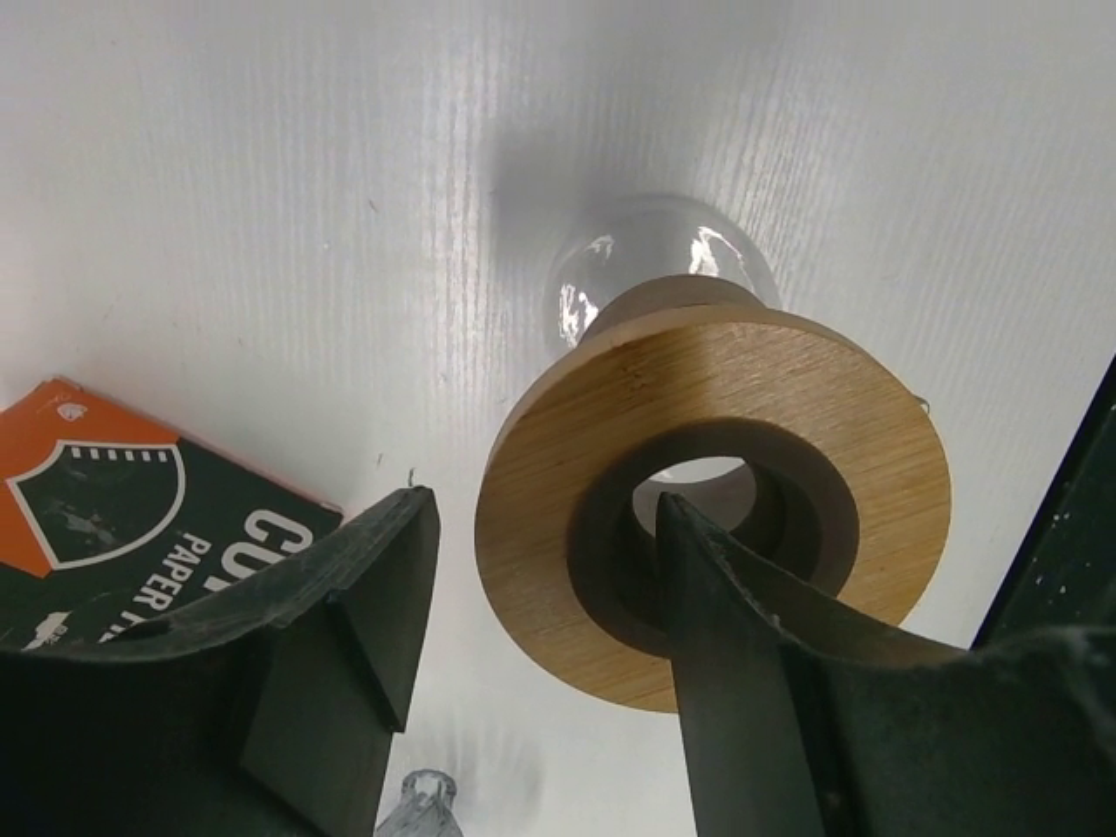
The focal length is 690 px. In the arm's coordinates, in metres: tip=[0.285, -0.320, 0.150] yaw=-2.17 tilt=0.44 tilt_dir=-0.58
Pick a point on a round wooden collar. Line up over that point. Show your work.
Round wooden collar: at (722, 379)
Going straight down, the gripper lands at: (544, 499)
Error right in the picture ≈ 0.034 m
Error up in the picture ≈ 0.033 m
Picture right, in the arm's axes = (cos(yaw), sin(yaw)) = (cos(-2.17), sin(-2.17)) = (-0.564, -0.826)
Picture up, in the arm's axes = (-sin(yaw), cos(yaw)) = (0.826, -0.564)
Move = error right × picture right + error up × picture up = 0.034 × (-0.564, -0.826) + 0.033 × (0.826, -0.564) = (0.008, -0.047) m
New position = tip + move = (0.285, -0.320) + (0.008, -0.047) = (0.293, -0.367) m
Length of the move = √(0.008² + (-0.047)²) = 0.048 m
Lined up before moving (within 0.02 m)? 0.048 ≥ 0.02, so no
